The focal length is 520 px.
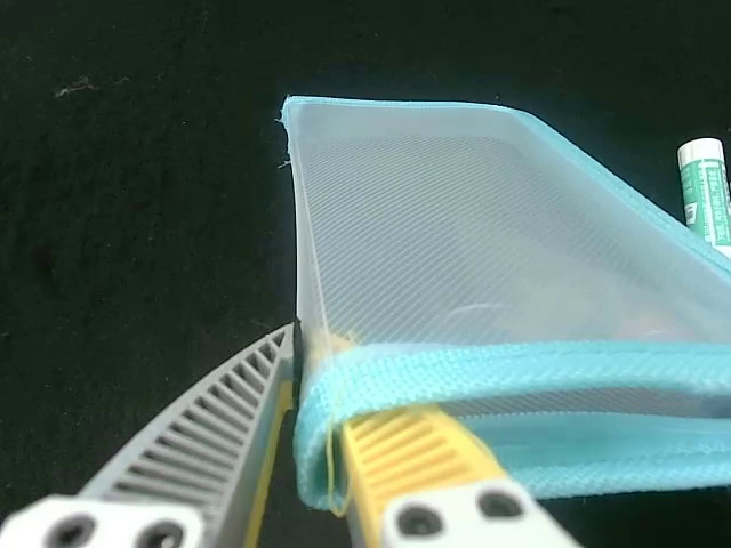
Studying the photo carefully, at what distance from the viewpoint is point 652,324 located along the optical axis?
196 mm

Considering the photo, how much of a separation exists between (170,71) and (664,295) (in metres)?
0.266

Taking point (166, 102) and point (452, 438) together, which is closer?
point (452, 438)

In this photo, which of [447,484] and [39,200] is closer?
[447,484]

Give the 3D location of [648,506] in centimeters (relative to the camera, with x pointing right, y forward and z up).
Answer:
(11.8, 20.8, -9.6)

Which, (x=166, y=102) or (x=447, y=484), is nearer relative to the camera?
(x=447, y=484)

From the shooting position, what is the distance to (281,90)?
28.2 cm

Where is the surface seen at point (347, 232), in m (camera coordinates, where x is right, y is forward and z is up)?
(-0.002, 0.214, 0.014)

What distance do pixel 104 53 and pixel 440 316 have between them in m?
0.244

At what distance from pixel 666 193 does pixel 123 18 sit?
303 millimetres

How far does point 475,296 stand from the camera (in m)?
0.197

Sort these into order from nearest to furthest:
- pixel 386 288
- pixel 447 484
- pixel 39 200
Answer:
pixel 447 484
pixel 386 288
pixel 39 200

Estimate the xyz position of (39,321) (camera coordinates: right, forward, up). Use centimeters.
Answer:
(-15.0, 24.9, -2.6)

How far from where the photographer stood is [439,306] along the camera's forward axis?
0.192 metres

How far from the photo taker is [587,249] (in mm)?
217

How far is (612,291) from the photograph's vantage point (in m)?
0.205

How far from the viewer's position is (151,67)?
290 millimetres

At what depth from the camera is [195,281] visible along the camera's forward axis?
254 millimetres

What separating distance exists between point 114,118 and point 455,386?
25.6cm

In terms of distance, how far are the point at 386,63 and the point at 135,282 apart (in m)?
0.174

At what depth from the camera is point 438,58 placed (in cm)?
28.3

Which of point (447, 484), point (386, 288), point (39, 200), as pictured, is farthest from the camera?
point (39, 200)

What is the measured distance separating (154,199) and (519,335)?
19.0 centimetres
